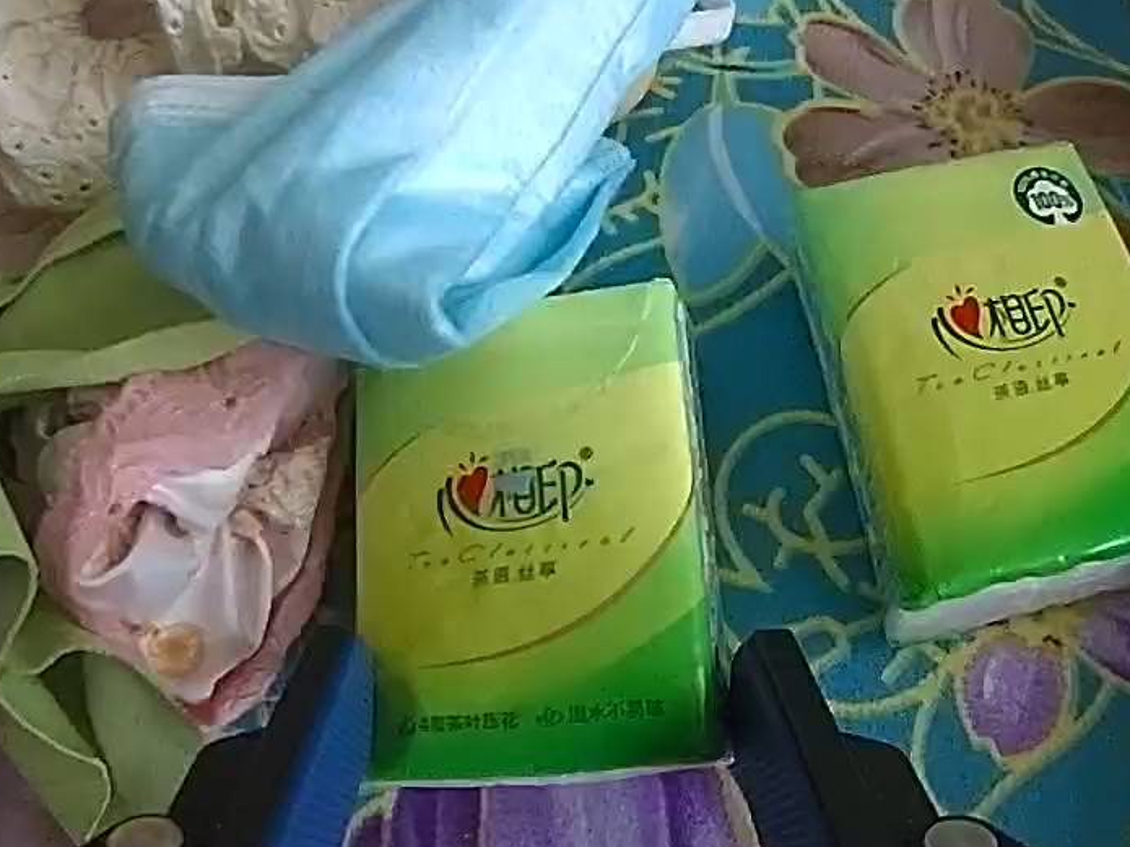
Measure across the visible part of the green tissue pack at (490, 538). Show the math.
True span ≈ 4.4 cm
Edges: (357, 552), (706, 518)
Span in pixels = √((706 − 357)² + (552 − 518)²) = 351 px
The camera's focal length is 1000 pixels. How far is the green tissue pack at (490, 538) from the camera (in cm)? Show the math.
Distance = focal length × true span ÷ span in pixels = 1000 × 4.4 ÷ 351 = 12.5 cm
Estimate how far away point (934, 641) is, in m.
0.124
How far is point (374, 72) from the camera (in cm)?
11.9
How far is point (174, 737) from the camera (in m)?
0.127
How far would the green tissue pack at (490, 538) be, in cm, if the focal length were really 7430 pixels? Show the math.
Distance = focal length × true span ÷ span in pixels = 7430 × 4.4 ÷ 351 = 93.1 cm
